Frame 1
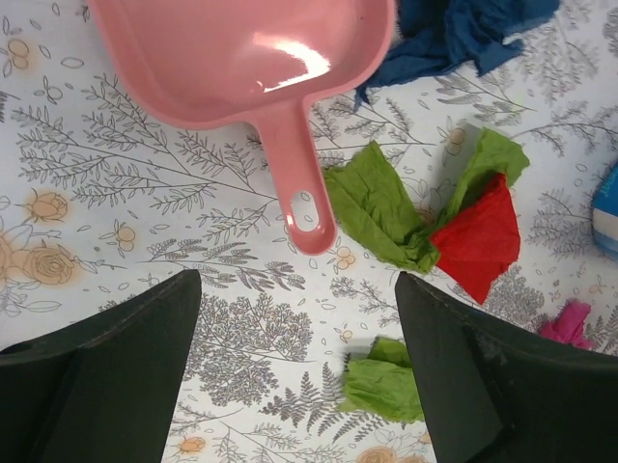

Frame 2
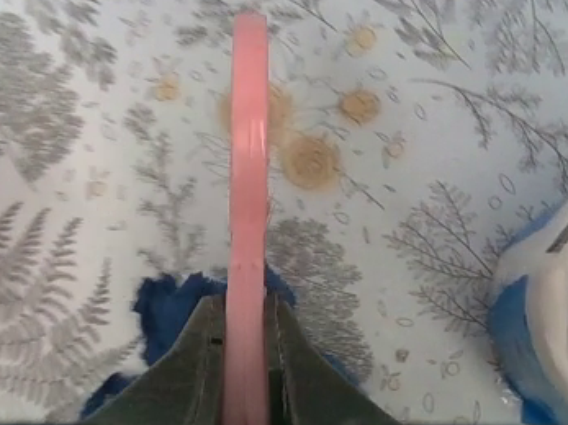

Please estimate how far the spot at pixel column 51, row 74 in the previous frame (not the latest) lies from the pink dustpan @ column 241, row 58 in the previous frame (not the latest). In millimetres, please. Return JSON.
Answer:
{"answer_mm": 99}
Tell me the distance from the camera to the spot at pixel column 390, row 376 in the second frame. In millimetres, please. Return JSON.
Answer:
{"answer_mm": 305}
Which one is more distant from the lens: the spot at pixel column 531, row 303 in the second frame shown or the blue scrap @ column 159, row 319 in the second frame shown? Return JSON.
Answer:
{"answer": "blue scrap @ column 159, row 319 in the second frame shown"}
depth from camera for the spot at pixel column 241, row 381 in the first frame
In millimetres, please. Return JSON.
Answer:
{"answer_mm": 296}
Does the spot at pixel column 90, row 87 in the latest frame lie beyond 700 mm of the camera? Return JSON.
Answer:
{"answer": false}
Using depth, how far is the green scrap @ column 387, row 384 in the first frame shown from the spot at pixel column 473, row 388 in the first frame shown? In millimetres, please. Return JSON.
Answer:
{"answer_mm": 240}
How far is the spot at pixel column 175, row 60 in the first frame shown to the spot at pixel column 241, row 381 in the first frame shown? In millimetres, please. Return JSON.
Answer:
{"answer_mm": 230}
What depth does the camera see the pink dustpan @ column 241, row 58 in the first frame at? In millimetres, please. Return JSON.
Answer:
{"answer_mm": 205}
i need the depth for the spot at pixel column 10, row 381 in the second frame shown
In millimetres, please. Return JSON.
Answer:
{"answer_mm": 328}
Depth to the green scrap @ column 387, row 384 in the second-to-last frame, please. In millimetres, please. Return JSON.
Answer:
{"answer_mm": 305}
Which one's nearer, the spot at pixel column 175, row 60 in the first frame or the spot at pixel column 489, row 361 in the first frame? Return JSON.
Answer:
{"answer": "spot at pixel column 489, row 361 in the first frame"}
